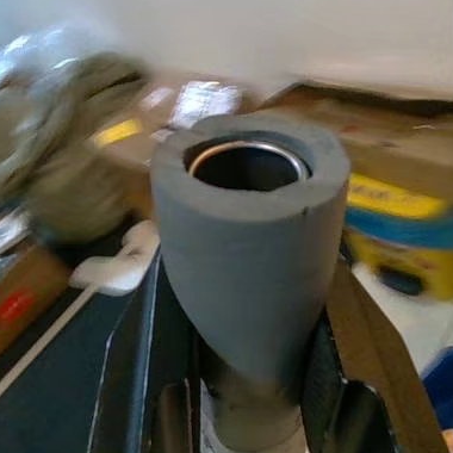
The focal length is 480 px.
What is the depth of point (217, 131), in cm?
7.6
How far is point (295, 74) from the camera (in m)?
1.015
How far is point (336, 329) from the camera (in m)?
0.069
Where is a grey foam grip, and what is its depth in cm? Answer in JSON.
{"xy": [235, 278], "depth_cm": 6.2}
